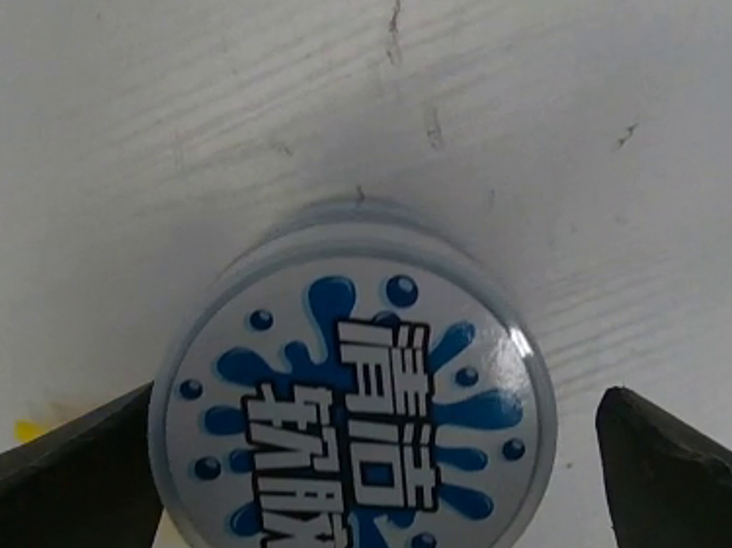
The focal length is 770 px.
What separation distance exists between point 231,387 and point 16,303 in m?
0.091

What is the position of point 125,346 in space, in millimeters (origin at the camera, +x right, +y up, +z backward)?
(-57, -17, -186)

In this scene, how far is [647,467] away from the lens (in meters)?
0.119

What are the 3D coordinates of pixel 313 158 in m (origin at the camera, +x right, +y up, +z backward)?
(-0.012, 0.026, -0.180)

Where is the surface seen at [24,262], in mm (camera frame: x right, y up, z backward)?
(-79, 2, -183)

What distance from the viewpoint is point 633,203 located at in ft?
0.599

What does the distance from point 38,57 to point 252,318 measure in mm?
98

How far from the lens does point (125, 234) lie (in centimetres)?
18.2

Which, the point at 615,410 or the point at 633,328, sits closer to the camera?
the point at 615,410

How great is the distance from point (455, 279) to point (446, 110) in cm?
7.4

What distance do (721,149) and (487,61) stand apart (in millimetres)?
61

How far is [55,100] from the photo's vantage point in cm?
17.7

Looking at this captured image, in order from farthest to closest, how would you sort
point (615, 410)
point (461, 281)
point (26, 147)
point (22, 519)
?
1. point (26, 147)
2. point (615, 410)
3. point (461, 281)
4. point (22, 519)

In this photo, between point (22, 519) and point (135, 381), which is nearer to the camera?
point (22, 519)

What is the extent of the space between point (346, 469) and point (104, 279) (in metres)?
0.091

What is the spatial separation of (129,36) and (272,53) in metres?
0.031

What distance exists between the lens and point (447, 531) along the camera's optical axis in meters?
0.122

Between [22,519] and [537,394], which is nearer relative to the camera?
[22,519]

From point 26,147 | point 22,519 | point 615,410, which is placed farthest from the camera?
point 26,147

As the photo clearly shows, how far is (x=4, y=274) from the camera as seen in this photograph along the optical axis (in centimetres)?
18.3

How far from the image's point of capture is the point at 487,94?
0.178m

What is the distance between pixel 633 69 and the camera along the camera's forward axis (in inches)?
6.98

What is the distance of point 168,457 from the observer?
11.9 centimetres
